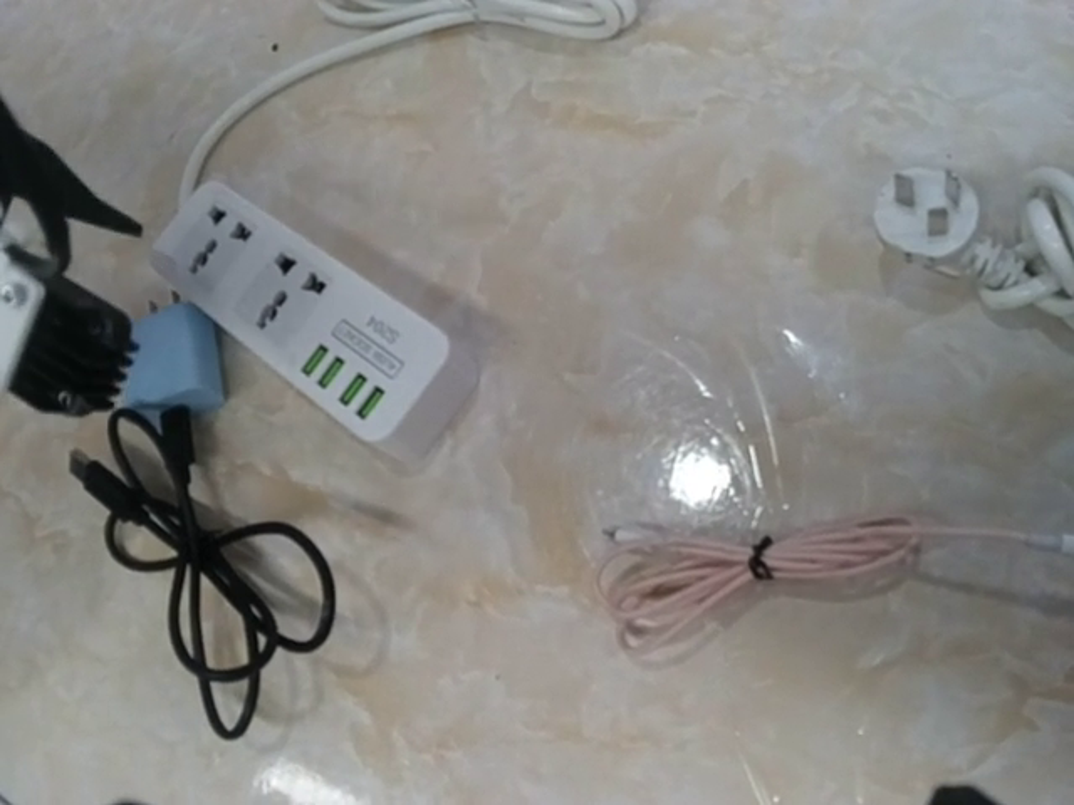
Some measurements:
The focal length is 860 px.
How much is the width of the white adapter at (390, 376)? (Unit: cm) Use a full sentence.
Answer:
A gripper closing on the white adapter at (390, 376) needs an opening of about 4.8cm.
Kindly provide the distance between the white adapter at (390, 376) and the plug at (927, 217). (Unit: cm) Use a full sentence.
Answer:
Going straight from the white adapter at (390, 376) to the plug at (927, 217) covers 19.2cm.
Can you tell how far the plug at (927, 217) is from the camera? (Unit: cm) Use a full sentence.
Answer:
The plug at (927, 217) sits 25.9cm from the camera.
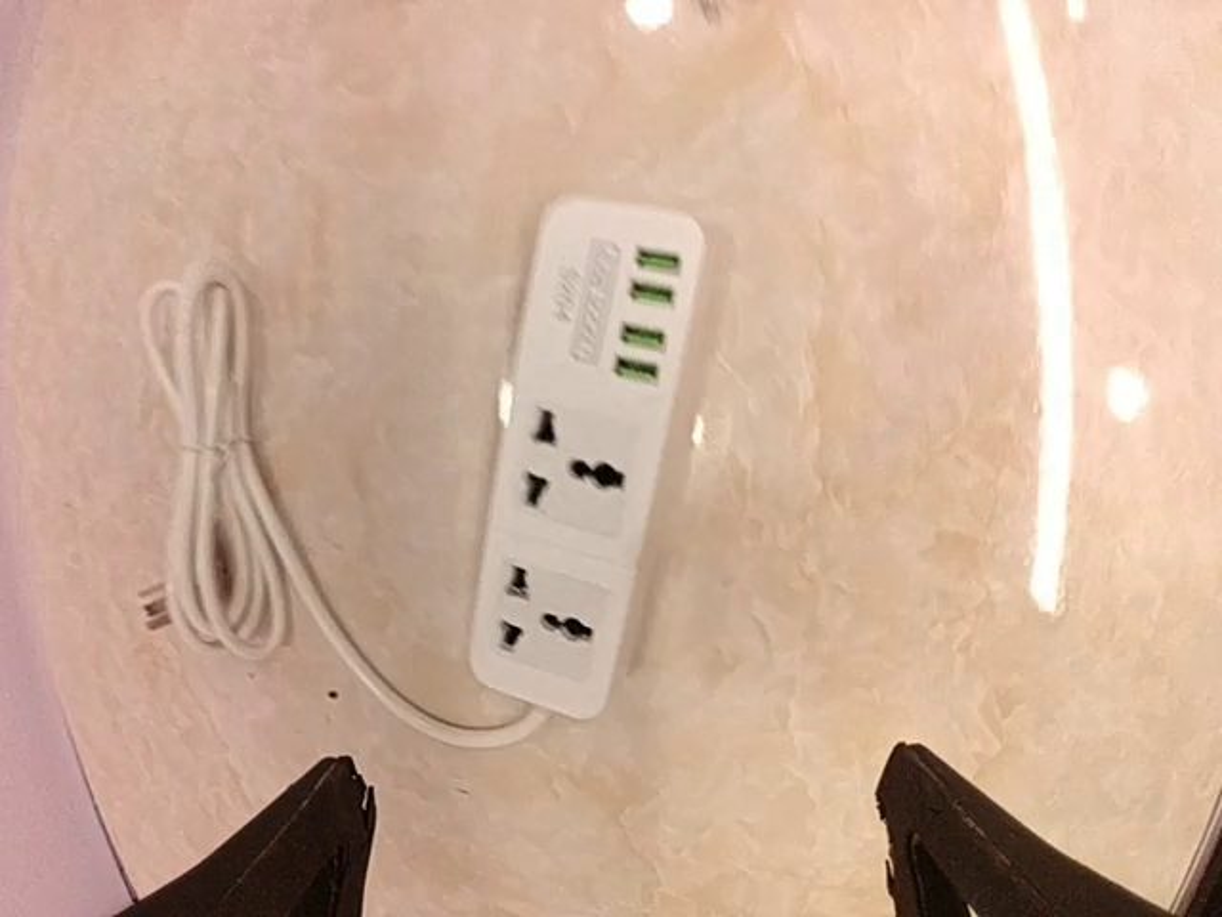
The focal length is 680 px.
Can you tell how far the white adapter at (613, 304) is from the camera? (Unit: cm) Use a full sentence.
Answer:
The white adapter at (613, 304) sits 18.7cm from the camera.
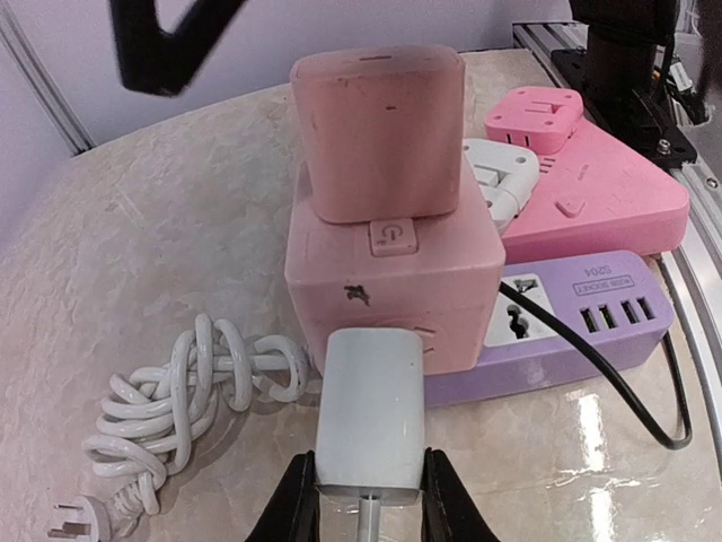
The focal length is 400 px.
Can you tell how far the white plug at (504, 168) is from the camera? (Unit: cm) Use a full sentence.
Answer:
The white plug at (504, 168) sits 19.4cm from the camera.
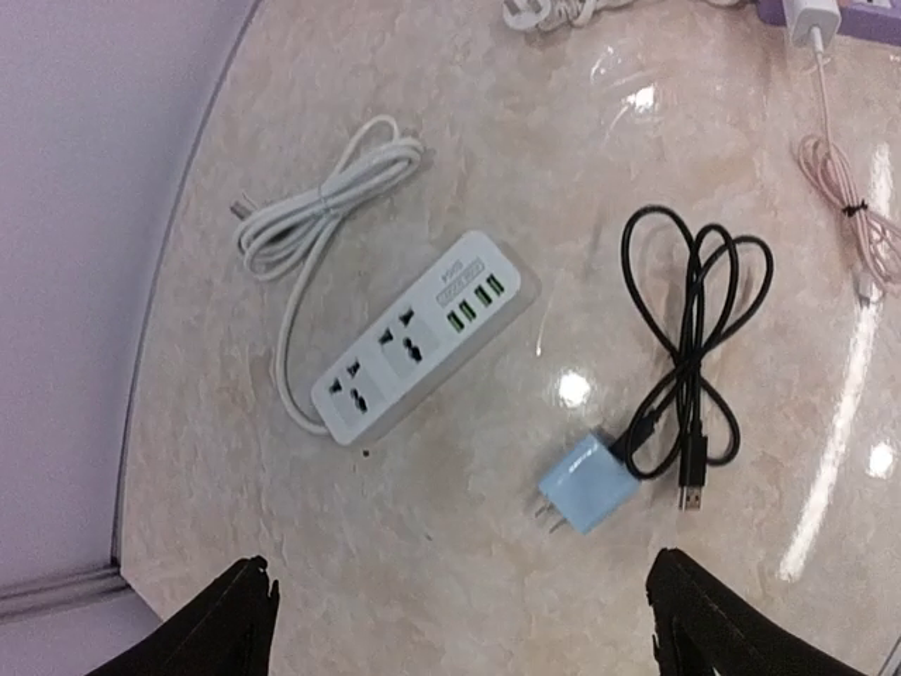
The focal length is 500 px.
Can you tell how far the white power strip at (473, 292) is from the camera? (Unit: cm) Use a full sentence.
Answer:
The white power strip at (473, 292) sits 28.4cm from the camera.
